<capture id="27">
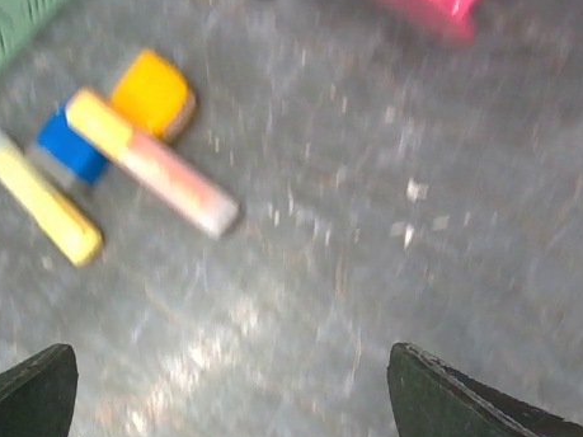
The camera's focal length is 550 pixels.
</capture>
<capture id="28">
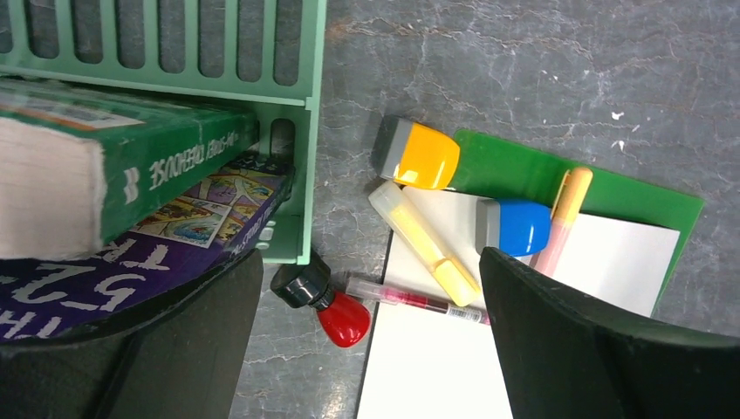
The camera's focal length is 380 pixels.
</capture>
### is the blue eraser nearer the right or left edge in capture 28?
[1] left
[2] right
2

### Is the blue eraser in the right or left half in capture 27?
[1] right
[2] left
2

